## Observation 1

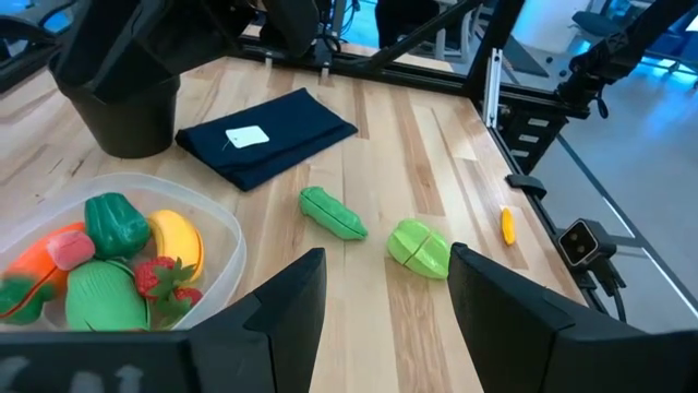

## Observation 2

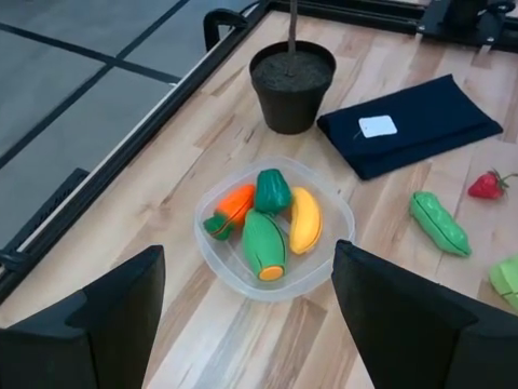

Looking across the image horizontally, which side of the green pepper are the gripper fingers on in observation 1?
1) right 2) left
1
